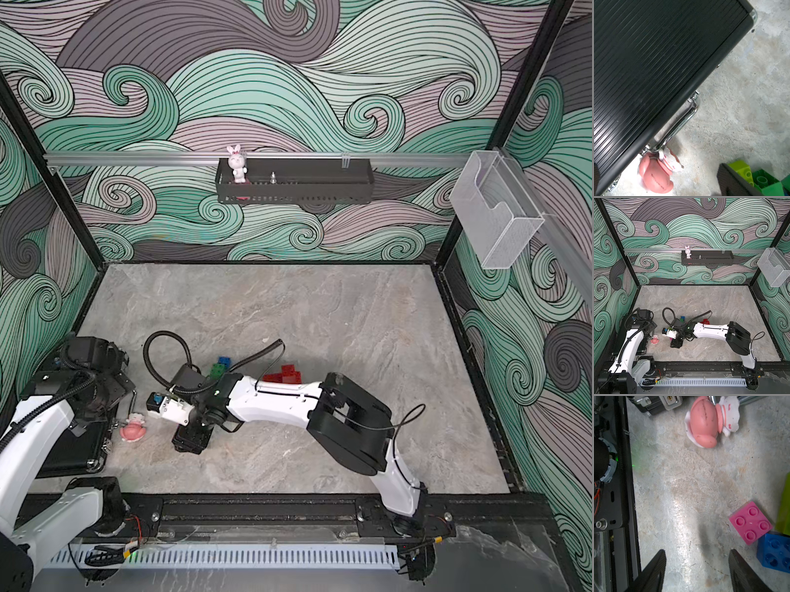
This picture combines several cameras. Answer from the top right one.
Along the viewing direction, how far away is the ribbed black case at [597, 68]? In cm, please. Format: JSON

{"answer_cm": 10.6}

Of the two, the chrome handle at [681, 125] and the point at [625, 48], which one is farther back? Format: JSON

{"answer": "chrome handle at [681, 125]"}

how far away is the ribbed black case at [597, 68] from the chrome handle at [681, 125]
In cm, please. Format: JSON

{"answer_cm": 13.2}

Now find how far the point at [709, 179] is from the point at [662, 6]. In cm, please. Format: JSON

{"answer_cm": 24.1}

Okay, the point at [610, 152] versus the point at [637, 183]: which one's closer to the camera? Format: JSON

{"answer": "point at [610, 152]"}

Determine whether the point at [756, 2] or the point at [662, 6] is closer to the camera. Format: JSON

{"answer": "point at [662, 6]"}

